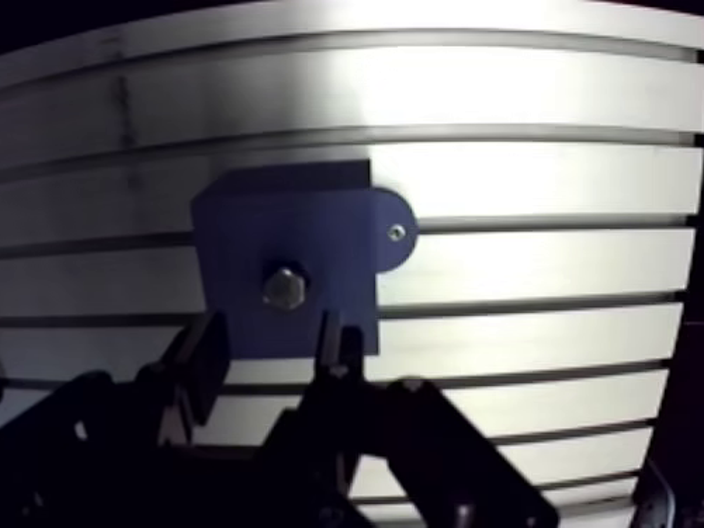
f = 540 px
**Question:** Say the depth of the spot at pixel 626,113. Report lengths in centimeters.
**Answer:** 25.9 centimeters

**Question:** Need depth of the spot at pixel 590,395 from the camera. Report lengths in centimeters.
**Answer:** 32.3 centimeters

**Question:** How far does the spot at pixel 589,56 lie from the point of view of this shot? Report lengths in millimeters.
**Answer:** 250 millimeters

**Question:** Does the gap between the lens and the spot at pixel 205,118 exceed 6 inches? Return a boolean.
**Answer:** True

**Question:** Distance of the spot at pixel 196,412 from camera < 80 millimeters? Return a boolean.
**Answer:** False

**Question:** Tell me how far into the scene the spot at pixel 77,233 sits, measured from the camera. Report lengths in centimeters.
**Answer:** 29.2 centimeters

